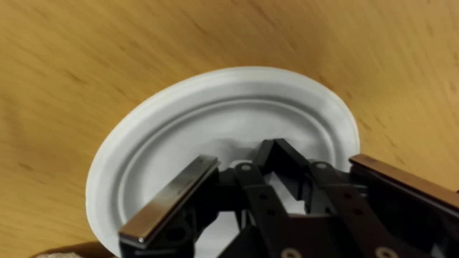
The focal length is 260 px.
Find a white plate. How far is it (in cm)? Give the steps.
Location: (231, 108)
Endpoints: (85, 193), (338, 97)
Span in pixels = √((338 - 85)² + (193 - 97)²) = 271 px
Actual span ≈ 15.2 cm
Depth = focal length · actual span / span in pixels = 260 · 15.2 / 271 = 14.6 cm
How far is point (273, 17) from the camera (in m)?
0.128
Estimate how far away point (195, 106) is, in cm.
13.4
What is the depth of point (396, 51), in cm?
15.3
